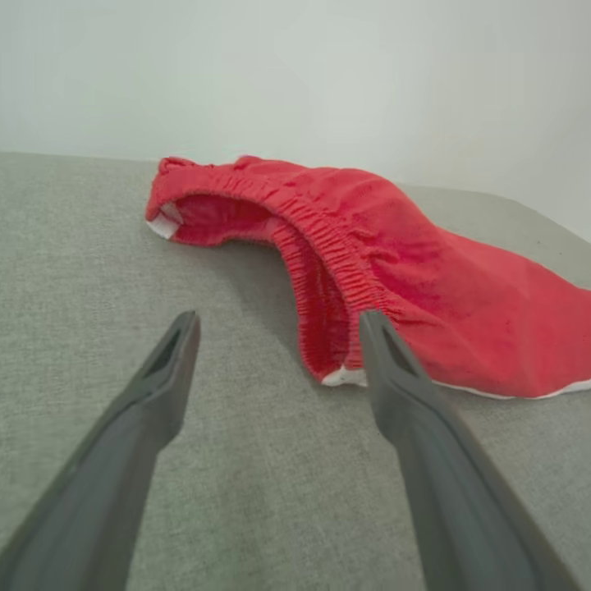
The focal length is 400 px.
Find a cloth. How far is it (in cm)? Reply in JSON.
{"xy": [516, 335], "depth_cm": 20.6}
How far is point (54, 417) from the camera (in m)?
0.15
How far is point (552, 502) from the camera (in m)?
0.18
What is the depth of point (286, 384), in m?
0.18
